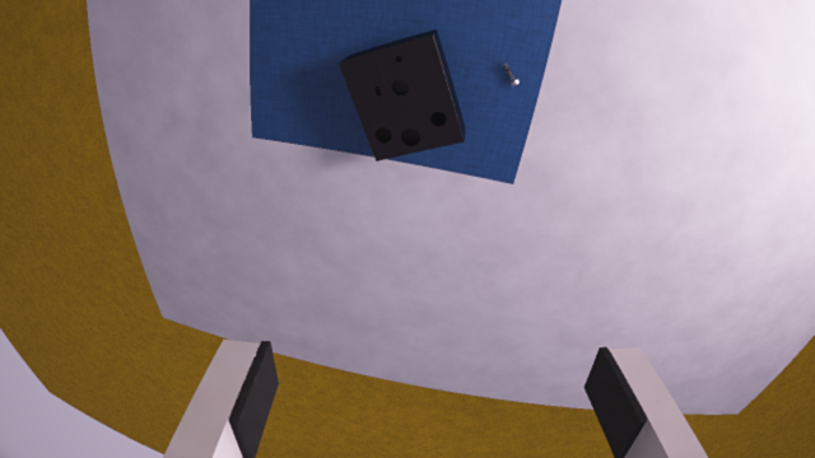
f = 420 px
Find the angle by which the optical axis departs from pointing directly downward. 36 degrees.
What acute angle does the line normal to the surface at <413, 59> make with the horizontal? 90 degrees.
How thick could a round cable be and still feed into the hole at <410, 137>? 2 centimetres.
